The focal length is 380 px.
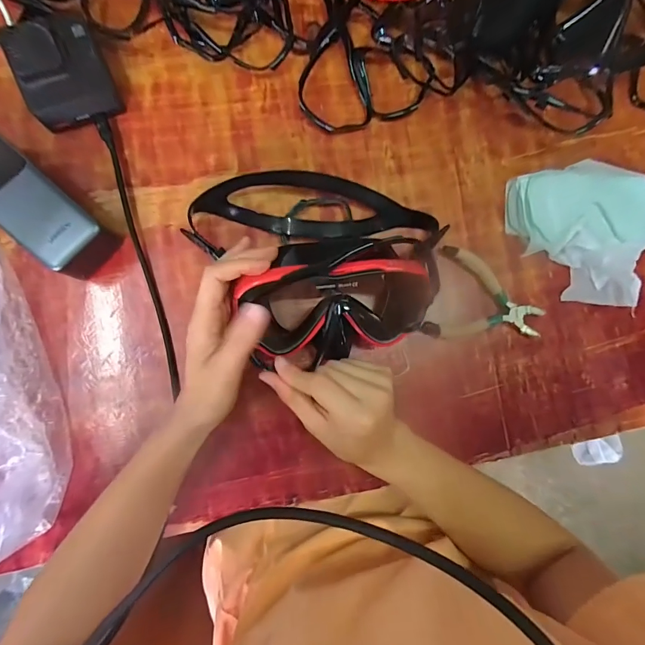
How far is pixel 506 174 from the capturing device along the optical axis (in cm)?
40.6

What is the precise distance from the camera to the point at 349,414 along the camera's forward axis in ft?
0.874

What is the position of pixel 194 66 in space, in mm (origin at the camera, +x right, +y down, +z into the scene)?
(-126, -254, 373)

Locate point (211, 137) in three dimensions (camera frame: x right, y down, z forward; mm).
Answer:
(-108, -182, 369)

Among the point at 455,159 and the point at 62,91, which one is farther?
the point at 455,159

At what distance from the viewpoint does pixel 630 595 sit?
0.821 feet

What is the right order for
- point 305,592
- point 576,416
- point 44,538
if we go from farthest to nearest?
point 576,416 → point 44,538 → point 305,592

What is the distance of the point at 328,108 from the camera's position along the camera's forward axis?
0.387 meters

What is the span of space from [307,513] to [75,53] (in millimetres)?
413

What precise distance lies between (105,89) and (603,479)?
1.524m

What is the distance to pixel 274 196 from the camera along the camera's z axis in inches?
14.75

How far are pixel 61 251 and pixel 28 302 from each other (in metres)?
0.071

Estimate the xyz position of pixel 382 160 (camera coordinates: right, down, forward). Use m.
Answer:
(0.062, -0.168, 0.392)

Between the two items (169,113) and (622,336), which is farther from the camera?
(622,336)

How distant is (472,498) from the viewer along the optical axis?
1.096 feet

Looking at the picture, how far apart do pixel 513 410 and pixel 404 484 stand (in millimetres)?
151

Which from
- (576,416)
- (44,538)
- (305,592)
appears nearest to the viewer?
(305,592)

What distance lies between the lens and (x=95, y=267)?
1.141ft

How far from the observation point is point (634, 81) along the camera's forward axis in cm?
43.1

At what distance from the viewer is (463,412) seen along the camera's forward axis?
38.9 cm

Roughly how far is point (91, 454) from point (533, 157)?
0.539 metres

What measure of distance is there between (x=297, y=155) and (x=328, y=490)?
13.02 inches

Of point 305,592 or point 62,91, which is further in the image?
point 62,91
